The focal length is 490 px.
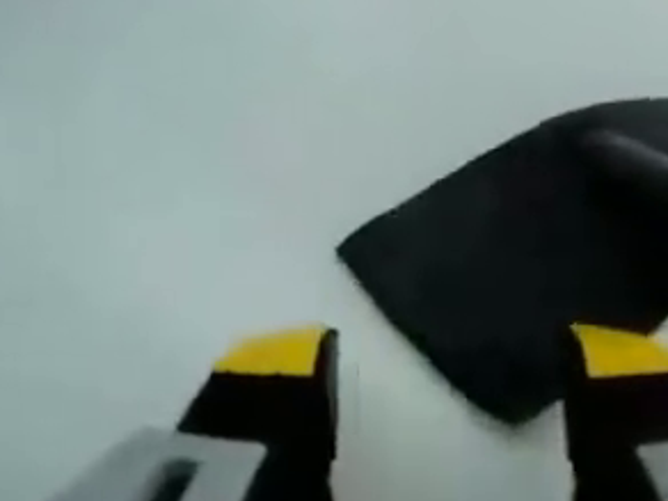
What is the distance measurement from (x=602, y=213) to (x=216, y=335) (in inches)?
5.82

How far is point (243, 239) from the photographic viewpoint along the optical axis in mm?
189

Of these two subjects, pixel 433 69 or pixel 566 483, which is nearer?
pixel 566 483

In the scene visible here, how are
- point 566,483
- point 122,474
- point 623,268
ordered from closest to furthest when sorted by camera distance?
1. point 122,474
2. point 566,483
3. point 623,268

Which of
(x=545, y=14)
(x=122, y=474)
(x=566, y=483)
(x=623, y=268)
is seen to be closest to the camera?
(x=122, y=474)

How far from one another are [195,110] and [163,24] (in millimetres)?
135

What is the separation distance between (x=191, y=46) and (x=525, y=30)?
0.218m

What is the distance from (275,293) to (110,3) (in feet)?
1.193

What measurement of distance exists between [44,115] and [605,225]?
1.059 feet

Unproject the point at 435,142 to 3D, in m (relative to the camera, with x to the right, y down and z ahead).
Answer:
(0.044, -0.047, 0.206)

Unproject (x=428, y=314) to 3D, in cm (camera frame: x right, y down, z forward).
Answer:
(3.0, 2.2, 15.8)

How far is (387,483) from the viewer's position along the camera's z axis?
0.418 feet

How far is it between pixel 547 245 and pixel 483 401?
64 mm

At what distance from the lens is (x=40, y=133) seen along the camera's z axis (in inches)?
10.19

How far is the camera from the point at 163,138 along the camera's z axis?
23.5 centimetres

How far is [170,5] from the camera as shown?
346mm

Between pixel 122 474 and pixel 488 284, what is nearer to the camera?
pixel 122 474

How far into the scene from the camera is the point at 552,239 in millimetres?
164

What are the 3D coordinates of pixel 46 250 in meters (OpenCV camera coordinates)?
(-0.135, 0.009, 0.199)

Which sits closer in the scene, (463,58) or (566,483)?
(566,483)

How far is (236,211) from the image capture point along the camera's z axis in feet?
0.650

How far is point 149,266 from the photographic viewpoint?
0.187 meters

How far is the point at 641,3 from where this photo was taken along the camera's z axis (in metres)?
0.267
